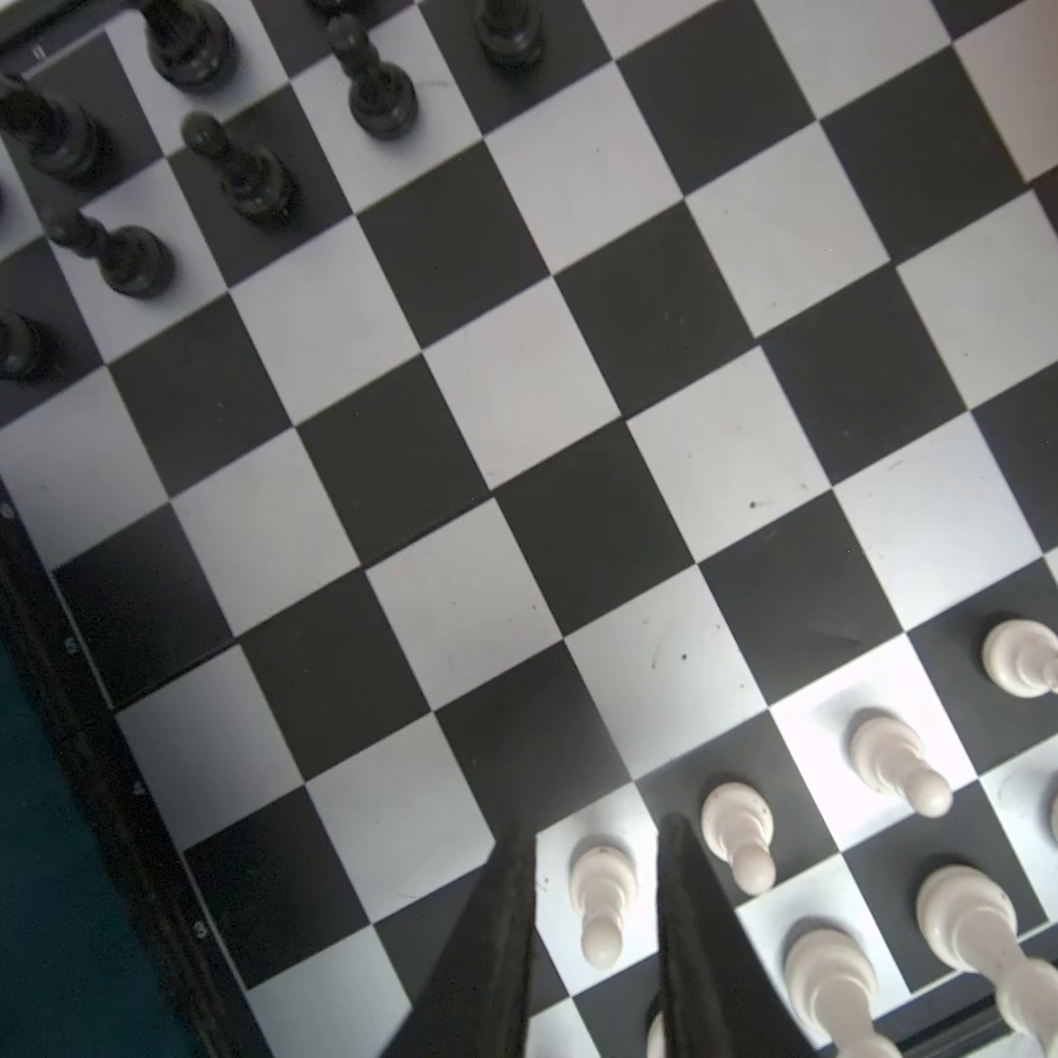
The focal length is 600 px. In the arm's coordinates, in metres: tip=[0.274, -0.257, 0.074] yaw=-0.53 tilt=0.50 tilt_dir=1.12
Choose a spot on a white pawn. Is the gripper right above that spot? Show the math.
White pawn: pixel (603, 902)
Spot straight below the gripper: (601, 750)
Gap right in the image ≈ 0.001 m
Gap up in the image ≈ -0.029 m
Image right, in the arm's axes = (cos(yaw), sin(yaw)) = (cos(-0.53), sin(-0.53)) = (0.863, -0.506)
Image up, in the arm's axes = (-sin(yaw), cos(yaw)) = (0.506, 0.863)
Move = gap right · image right + gap up · image up = 0.001 · (0.863, -0.506) + (-0.029) · (0.506, 0.863) = (-0.014, -0.026) m
Target = tip + move = (0.274, -0.257) + (-0.014, -0.026) = (0.260, -0.283) m
Distance to move = √((-0.014)² + (-0.026)²) = 0.030 m
Lined up (within 0.02 m)? 0.030 ≥ 0.02, so no
